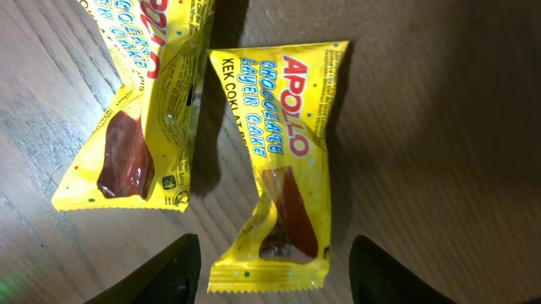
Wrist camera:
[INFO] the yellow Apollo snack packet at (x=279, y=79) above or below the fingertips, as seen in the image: above
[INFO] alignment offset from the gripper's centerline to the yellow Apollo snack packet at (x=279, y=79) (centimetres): right: 0.3 / up: 5.2
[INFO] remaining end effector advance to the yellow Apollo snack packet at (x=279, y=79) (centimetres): 3.1
